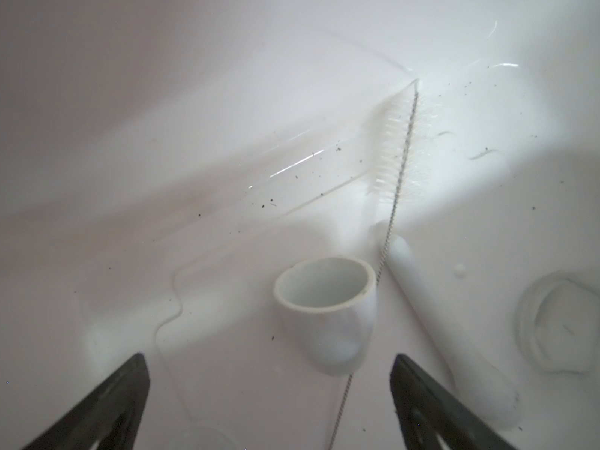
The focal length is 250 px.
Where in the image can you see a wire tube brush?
[399,148]

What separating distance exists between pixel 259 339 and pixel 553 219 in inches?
6.56

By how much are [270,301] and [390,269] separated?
2.49 inches

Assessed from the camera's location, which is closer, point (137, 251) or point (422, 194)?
point (137, 251)

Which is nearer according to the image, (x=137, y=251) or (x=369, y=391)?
(x=137, y=251)

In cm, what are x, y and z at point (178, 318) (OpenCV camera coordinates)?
(-6.0, 4.3, 11.8)

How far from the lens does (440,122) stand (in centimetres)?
14.0

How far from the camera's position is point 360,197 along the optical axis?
0.133 metres

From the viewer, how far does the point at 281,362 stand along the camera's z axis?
126 millimetres

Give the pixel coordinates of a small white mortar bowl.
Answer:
[326, 311]

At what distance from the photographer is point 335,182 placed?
131mm

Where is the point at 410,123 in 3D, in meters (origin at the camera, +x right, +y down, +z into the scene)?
(0.055, -0.048, 0.136)

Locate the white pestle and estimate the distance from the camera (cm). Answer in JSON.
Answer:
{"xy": [443, 331], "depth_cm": 14.0}

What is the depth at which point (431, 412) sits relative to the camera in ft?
0.252

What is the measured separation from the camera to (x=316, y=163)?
0.422 ft

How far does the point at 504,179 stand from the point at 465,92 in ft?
0.155

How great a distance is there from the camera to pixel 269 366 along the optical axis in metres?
0.125

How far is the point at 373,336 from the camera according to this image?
13.4cm

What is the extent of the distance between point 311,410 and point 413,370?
0.223ft
